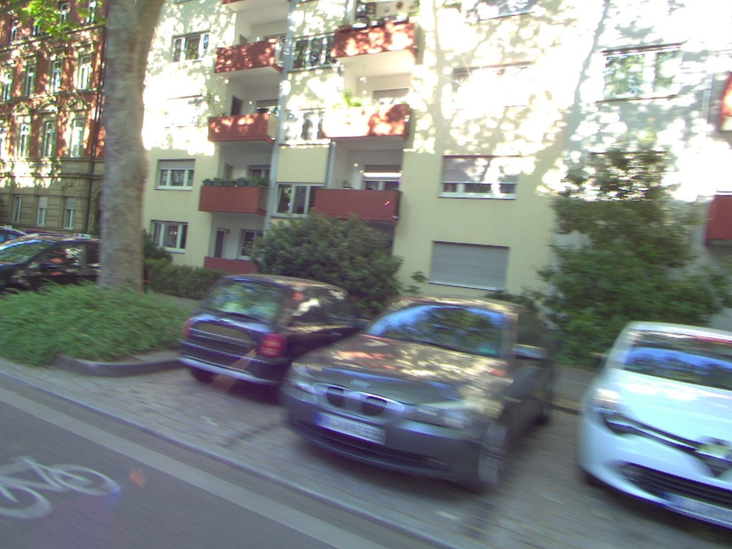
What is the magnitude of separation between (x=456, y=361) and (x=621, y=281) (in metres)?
8.53

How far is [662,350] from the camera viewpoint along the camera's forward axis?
6133 mm

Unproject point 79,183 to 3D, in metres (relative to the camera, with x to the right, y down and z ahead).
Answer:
(-14.64, -4.47, 25.05)

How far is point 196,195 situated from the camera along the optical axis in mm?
21835

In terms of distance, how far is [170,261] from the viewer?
769 inches

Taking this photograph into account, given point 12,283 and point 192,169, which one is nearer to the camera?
point 12,283

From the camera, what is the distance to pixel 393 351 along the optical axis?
4.75 meters

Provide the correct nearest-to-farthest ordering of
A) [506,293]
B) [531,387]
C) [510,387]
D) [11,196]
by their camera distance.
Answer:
1. [510,387]
2. [531,387]
3. [506,293]
4. [11,196]

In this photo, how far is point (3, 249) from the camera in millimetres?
9451

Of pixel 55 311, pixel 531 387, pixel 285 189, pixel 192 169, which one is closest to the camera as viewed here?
pixel 531 387

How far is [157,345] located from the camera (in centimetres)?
725

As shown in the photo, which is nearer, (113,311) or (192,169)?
(113,311)

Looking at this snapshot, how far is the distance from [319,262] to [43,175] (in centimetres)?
2011

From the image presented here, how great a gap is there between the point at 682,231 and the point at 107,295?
1144cm

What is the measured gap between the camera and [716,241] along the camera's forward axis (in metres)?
13.4

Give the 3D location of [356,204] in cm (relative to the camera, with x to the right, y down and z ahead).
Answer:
(-35, -231, 1766)

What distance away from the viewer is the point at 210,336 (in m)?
5.88

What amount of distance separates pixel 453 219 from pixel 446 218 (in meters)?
0.22

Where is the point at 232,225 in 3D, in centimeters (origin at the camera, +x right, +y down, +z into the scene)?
(-593, -211, 2241)

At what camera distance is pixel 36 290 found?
868 cm

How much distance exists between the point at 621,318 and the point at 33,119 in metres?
29.8

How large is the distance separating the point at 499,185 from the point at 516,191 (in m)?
0.58

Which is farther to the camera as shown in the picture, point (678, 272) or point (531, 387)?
point (678, 272)
